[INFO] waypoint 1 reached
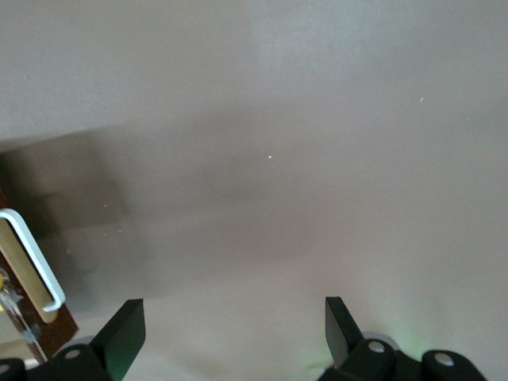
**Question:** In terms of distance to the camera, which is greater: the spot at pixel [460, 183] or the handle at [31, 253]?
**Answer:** the spot at pixel [460, 183]

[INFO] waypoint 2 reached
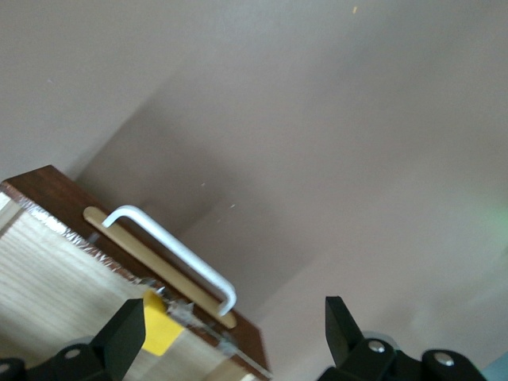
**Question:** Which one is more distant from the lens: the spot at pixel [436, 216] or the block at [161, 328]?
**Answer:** the spot at pixel [436, 216]

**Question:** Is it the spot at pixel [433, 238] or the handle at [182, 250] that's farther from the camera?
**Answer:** the spot at pixel [433, 238]

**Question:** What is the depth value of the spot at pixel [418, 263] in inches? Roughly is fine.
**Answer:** about 21 in

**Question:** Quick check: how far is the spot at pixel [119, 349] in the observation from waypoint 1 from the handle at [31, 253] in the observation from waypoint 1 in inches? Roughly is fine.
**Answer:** about 16 in

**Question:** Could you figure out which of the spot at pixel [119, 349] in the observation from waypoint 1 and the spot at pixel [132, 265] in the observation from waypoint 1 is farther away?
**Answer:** the spot at pixel [132, 265] in the observation from waypoint 1

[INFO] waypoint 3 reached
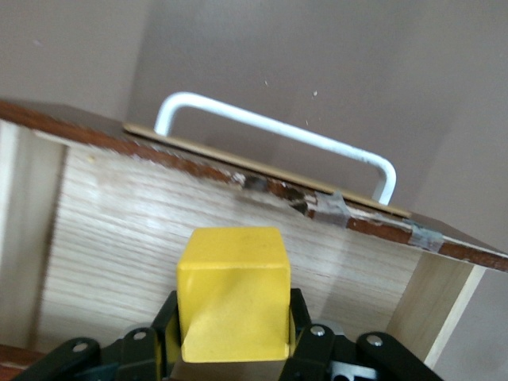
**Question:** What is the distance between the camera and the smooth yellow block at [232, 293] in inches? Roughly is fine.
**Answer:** about 5 in

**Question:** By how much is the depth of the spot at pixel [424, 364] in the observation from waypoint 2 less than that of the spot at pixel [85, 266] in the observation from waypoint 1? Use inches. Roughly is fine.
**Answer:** 20 in

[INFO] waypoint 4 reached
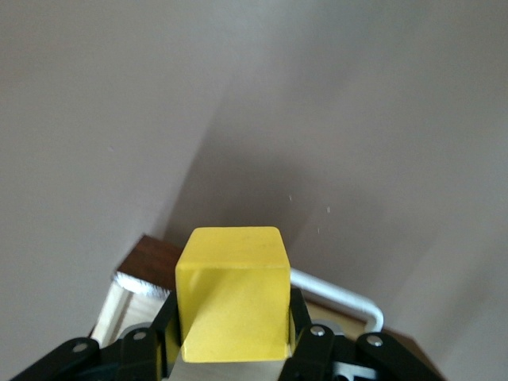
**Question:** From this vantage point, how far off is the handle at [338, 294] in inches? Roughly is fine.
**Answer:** about 11 in

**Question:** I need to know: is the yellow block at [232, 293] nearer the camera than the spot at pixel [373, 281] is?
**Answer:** yep

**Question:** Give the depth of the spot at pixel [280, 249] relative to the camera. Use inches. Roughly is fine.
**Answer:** about 6 in

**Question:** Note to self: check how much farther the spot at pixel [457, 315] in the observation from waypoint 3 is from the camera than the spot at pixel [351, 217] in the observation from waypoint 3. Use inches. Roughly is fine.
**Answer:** about 2 in

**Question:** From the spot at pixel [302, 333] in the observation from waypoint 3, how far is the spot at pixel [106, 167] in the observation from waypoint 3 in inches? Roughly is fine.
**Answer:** about 7 in

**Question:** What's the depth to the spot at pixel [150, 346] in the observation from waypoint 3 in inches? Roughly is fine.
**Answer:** about 4 in

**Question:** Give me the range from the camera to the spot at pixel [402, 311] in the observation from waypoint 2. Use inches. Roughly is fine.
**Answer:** about 22 in

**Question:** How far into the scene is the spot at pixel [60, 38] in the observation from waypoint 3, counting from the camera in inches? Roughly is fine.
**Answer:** about 12 in

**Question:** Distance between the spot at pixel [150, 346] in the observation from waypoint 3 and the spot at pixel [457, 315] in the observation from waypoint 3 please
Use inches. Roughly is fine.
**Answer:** about 9 in

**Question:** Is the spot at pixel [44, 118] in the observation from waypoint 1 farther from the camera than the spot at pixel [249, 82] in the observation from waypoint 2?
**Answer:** yep

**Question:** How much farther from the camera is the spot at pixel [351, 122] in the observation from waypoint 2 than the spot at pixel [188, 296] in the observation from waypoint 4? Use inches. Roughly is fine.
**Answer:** 12 in

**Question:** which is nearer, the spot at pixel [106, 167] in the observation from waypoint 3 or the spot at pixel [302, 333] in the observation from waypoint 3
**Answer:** the spot at pixel [302, 333] in the observation from waypoint 3

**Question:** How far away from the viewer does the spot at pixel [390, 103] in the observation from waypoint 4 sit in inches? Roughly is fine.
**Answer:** about 15 in

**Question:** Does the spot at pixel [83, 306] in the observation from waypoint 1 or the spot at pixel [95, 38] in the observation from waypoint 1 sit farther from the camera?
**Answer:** the spot at pixel [83, 306] in the observation from waypoint 1

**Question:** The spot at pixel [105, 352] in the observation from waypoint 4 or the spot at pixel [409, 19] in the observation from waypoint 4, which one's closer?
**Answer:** the spot at pixel [105, 352] in the observation from waypoint 4

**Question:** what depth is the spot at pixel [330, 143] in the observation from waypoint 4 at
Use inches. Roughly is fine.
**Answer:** about 15 in

